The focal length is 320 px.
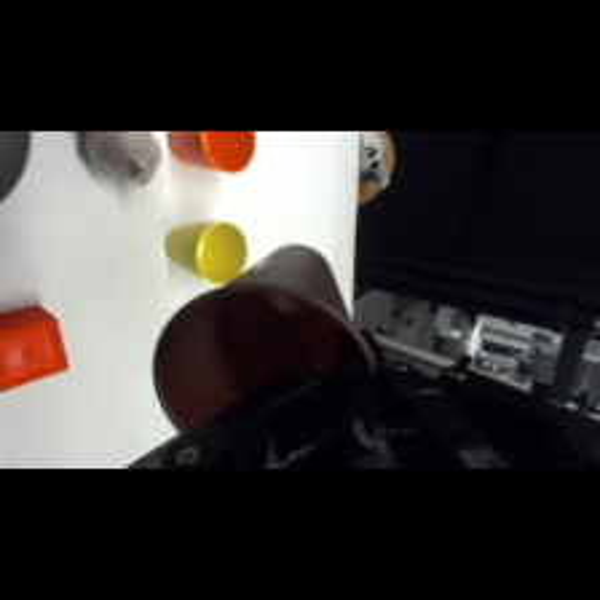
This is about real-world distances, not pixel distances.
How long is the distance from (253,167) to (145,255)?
0.724 feet

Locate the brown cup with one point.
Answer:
[261, 341]

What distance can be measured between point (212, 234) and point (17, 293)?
8.87 inches

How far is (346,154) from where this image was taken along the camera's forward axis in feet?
2.27

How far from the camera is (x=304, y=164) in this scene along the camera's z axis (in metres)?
0.60

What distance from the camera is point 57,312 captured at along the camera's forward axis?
353mm

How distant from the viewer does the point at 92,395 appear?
0.40 meters

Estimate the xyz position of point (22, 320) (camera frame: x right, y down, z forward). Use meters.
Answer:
(-0.262, 0.015, 0.305)

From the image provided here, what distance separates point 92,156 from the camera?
1.032 feet

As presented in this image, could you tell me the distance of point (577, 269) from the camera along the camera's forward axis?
733mm

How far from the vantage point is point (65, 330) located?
363 mm

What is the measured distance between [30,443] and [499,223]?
0.96 m

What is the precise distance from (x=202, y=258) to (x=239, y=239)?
71mm

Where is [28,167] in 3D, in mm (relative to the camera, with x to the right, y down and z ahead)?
(-261, -131, 310)

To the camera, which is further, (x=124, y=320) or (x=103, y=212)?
(x=124, y=320)

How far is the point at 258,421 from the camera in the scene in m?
0.09

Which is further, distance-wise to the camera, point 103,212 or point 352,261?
point 352,261

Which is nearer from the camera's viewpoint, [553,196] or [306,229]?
[306,229]
